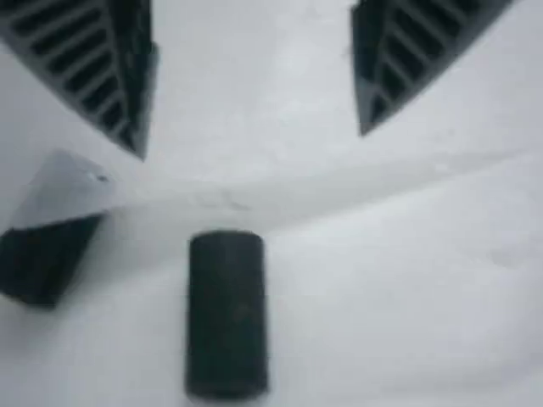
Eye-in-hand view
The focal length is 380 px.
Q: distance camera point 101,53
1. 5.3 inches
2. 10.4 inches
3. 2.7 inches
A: 3
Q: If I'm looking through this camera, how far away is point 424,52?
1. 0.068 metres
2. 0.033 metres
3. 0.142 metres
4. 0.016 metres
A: 1
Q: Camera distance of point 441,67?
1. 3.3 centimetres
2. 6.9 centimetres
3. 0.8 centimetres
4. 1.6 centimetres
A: 2
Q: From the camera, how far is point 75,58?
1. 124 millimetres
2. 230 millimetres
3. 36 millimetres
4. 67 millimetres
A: 4
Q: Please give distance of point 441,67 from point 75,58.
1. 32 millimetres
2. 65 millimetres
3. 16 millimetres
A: 2
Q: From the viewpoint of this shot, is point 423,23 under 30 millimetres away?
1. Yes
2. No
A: 2
